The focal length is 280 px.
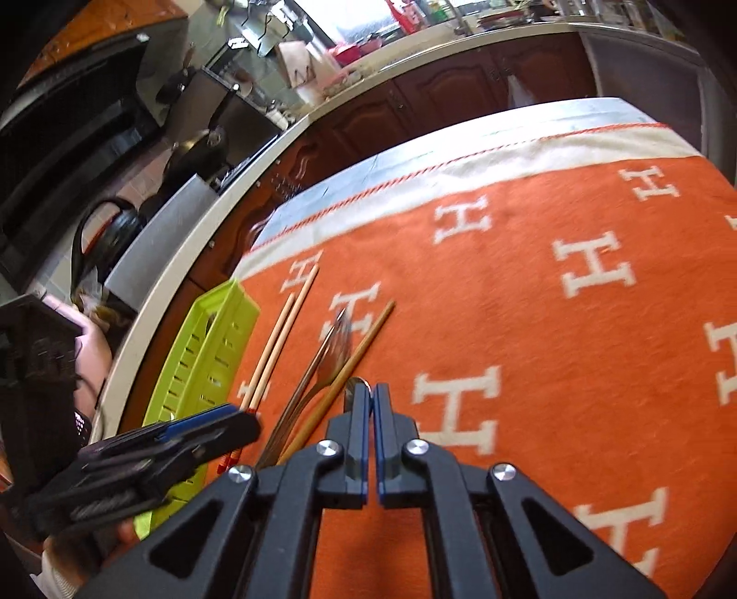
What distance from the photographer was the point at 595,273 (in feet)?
0.39

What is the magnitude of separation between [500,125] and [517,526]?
1.298 feet

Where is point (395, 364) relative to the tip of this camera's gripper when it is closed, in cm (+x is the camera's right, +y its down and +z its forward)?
(1.4, -0.8, 3.5)

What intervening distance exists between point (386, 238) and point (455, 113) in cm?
89.8

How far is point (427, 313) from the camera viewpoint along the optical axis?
0.566 ft

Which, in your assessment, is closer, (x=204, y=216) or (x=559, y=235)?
(x=559, y=235)

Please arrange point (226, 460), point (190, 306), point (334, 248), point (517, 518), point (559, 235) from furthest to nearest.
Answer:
point (190, 306) → point (334, 248) → point (226, 460) → point (559, 235) → point (517, 518)

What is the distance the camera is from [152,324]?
363 mm

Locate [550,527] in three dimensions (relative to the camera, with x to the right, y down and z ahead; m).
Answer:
(0.045, 0.052, 0.044)

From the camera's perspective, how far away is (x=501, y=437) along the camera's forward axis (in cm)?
10.9

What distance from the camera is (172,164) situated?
2.016ft

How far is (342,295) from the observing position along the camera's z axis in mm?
230

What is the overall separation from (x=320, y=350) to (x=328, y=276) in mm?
83

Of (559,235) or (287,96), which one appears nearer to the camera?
(559,235)

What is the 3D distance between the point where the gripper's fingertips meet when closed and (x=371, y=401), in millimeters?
17

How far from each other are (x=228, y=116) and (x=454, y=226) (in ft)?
3.40

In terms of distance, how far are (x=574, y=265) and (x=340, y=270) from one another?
191mm

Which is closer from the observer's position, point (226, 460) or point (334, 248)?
point (226, 460)

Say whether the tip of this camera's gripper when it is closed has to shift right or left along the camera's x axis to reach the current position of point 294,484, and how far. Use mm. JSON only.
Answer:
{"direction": "left", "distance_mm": 20}

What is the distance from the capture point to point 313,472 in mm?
67

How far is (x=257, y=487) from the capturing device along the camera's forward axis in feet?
0.21

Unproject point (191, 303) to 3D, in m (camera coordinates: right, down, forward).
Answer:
(-0.337, -0.025, 0.455)

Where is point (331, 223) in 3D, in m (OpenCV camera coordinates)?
(-0.045, -0.111, 0.321)

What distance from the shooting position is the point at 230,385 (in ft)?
0.81

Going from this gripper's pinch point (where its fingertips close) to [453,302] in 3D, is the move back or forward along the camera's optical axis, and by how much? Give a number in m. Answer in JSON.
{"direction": "forward", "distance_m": 0.037}

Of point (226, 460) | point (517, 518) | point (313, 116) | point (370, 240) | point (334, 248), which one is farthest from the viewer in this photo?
point (313, 116)

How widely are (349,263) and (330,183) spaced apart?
0.26 meters
